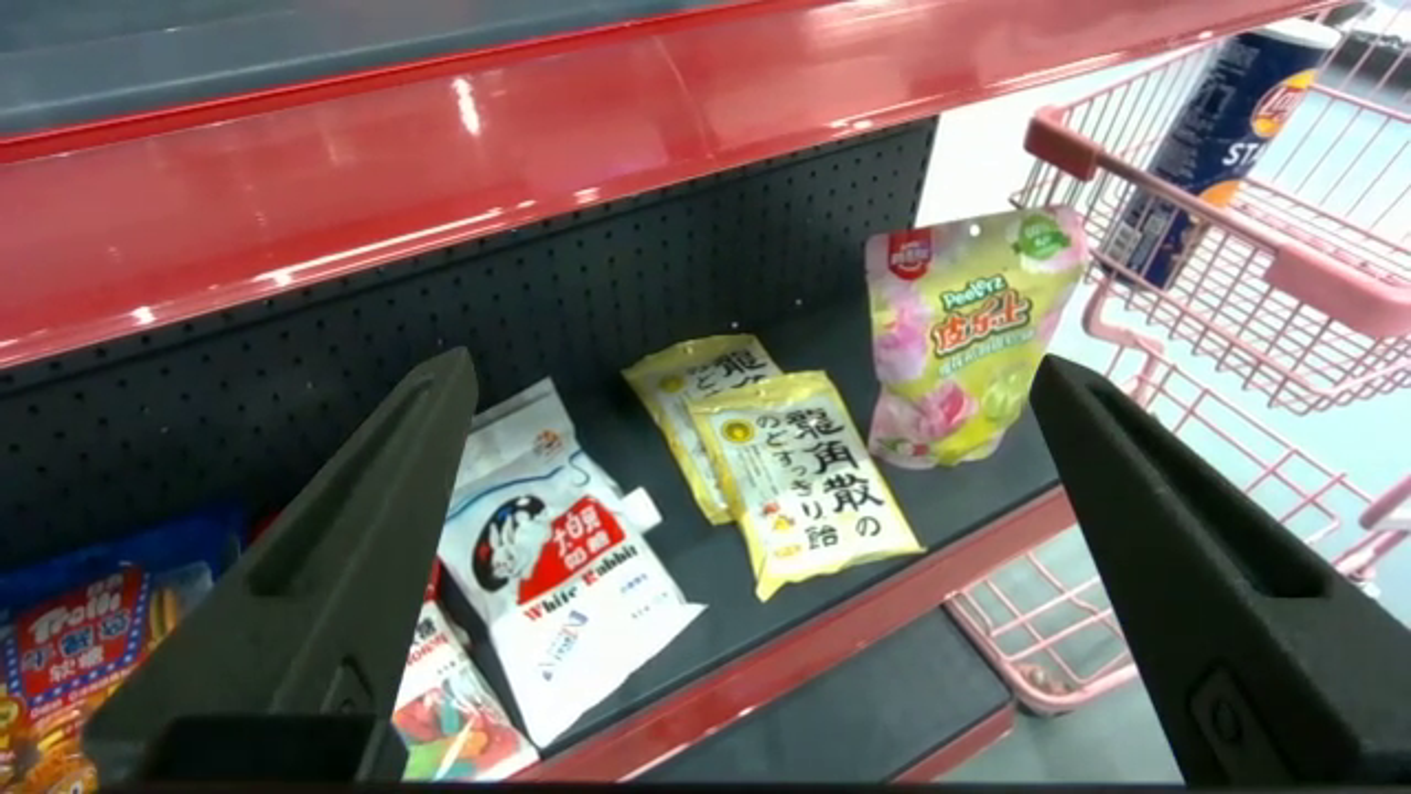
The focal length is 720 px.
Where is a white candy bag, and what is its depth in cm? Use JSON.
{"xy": [561, 576], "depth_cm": 49.6}
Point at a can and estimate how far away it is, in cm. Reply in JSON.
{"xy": [1237, 111], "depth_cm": 52.4}
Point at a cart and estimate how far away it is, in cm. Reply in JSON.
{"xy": [1290, 298], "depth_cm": 47.9}
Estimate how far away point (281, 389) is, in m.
0.529
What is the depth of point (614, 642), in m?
0.486
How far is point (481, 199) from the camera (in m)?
0.172
